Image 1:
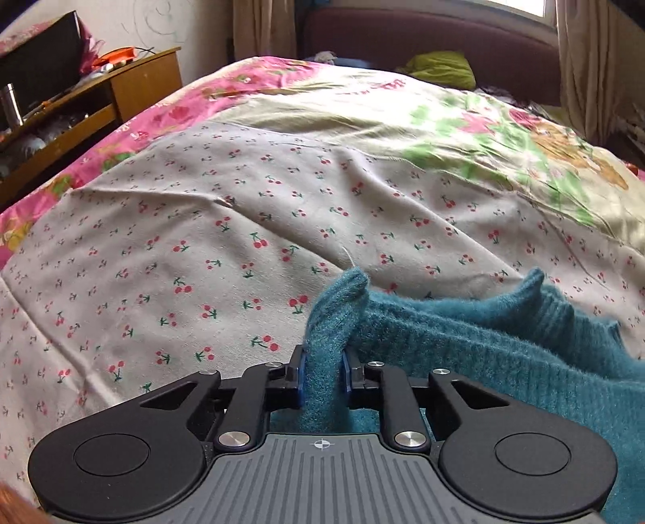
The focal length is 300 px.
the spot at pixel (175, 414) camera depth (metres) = 0.061
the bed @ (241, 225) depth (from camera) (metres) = 0.249
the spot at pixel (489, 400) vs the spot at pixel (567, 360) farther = spot at pixel (567, 360)
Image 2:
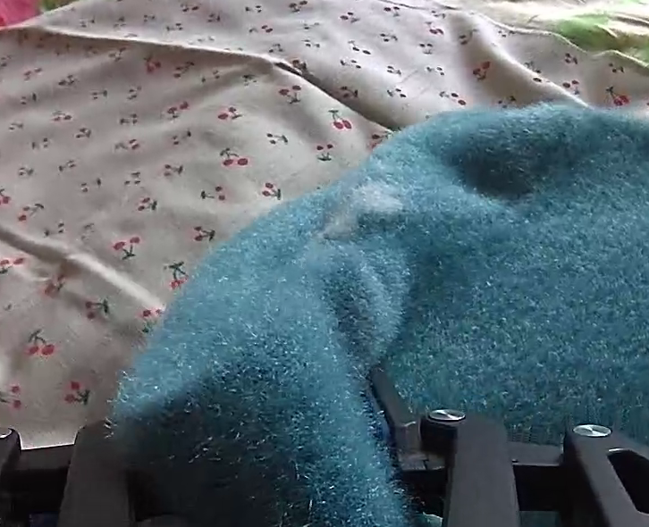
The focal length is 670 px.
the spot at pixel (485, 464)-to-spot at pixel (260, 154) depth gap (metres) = 0.283
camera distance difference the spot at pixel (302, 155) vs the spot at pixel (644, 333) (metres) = 0.214
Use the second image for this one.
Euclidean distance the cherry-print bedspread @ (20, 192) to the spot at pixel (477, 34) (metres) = 0.341
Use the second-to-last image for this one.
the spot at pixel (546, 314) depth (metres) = 0.172
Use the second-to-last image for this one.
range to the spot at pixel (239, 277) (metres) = 0.224
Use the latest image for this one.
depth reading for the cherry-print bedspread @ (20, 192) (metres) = 0.376
